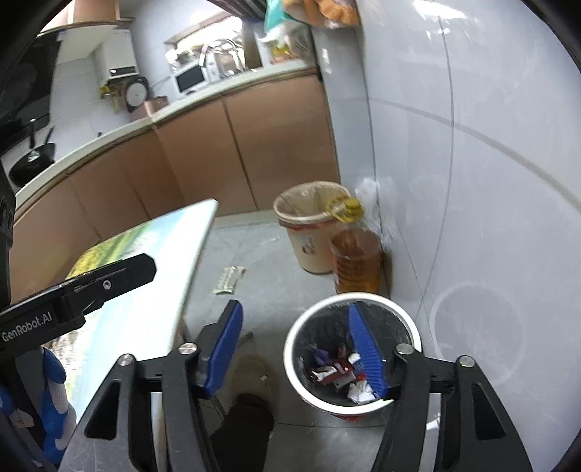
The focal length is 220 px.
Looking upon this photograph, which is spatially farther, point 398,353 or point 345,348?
point 345,348

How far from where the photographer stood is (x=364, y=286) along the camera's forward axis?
0.668 metres

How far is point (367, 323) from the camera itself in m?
0.105

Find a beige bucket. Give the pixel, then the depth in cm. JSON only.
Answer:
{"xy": [309, 228], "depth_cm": 71.0}

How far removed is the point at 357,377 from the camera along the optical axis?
0.406 metres

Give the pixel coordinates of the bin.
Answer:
(353, 354)

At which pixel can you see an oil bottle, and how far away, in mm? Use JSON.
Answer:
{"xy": [358, 254], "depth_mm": 610}

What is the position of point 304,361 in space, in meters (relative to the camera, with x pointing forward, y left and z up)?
(0.399, -0.017, -0.224)

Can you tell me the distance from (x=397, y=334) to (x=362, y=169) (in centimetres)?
63.2

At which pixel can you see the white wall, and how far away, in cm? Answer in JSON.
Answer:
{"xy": [472, 145], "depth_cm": 14.8}

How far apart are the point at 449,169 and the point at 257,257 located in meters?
0.916

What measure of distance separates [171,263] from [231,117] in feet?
2.782

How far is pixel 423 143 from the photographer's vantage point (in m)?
0.272

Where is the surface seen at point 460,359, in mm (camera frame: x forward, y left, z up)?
(63, -66, -45)

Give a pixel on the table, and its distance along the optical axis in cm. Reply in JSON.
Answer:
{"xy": [171, 266], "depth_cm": 32.3}

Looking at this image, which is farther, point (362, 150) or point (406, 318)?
point (362, 150)

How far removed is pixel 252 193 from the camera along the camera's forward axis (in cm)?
114.1

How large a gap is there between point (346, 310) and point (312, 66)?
0.900 m

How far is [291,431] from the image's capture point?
437mm

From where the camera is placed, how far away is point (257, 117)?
2.874ft

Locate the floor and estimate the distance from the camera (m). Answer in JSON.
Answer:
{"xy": [254, 247], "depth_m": 1.104}

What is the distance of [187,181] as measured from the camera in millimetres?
1133

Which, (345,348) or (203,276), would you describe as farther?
(203,276)
